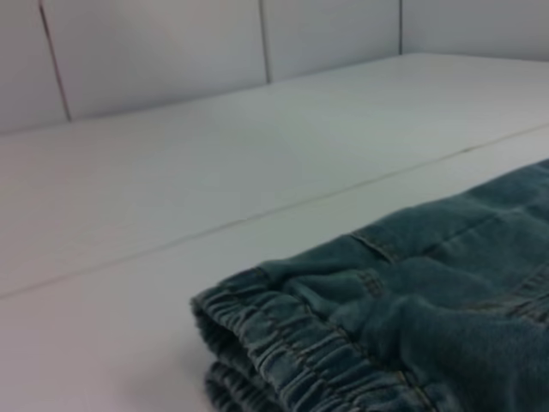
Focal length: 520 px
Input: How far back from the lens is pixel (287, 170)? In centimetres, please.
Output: Roughly 55.6 centimetres.
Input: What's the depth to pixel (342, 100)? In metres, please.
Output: Depth: 0.846 metres.
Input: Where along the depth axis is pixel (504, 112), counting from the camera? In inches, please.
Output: 26.9 inches or so.
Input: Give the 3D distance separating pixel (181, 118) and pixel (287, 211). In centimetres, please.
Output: roughly 44.7 centimetres
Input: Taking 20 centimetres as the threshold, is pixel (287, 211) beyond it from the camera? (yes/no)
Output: Yes.
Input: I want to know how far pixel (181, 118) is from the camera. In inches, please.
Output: That's 33.4 inches.
